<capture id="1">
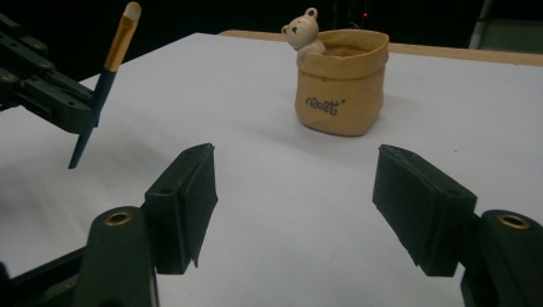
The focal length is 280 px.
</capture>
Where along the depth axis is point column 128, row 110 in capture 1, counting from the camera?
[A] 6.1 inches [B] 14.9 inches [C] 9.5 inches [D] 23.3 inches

B

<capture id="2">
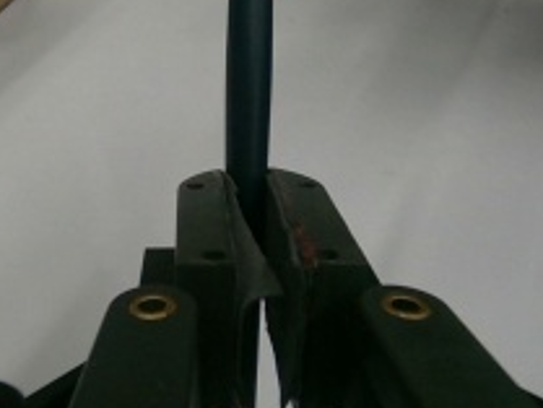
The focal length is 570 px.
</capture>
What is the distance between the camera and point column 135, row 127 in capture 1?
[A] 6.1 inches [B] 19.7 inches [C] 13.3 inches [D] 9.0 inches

C

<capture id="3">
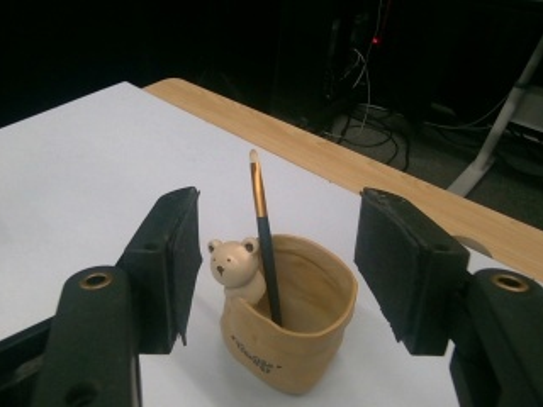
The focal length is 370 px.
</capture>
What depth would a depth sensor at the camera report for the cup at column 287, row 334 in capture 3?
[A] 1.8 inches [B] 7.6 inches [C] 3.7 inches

B

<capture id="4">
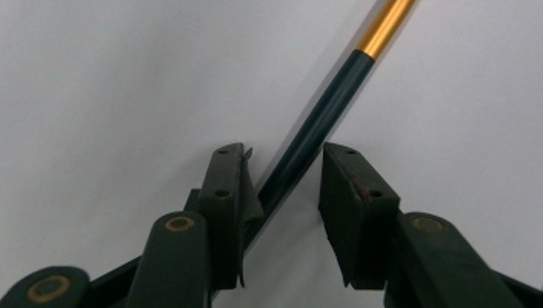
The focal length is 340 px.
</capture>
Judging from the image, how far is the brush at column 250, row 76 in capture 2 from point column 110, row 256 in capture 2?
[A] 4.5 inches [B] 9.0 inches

A

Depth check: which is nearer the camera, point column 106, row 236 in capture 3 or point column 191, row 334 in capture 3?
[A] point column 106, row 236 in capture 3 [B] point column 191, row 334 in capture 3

B

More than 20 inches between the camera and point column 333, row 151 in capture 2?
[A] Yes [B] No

B

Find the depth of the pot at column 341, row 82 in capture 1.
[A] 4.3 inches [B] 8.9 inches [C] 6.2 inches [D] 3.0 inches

B

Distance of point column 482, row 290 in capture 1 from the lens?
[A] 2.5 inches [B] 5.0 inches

A

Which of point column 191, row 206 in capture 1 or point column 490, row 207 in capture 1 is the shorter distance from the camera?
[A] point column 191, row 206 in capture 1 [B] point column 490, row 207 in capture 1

A

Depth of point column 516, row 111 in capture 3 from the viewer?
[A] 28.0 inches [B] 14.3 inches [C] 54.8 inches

C

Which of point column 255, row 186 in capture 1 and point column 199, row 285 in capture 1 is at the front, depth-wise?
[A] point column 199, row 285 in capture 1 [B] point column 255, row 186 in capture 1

A

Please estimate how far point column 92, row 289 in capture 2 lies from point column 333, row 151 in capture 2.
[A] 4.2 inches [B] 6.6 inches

A

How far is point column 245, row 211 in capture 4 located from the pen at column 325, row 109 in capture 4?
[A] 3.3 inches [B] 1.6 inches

B

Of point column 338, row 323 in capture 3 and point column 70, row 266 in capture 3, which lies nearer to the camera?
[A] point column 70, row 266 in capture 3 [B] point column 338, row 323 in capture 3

B

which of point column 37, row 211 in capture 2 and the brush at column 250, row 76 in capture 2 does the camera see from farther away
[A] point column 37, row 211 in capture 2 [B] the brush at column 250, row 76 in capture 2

A

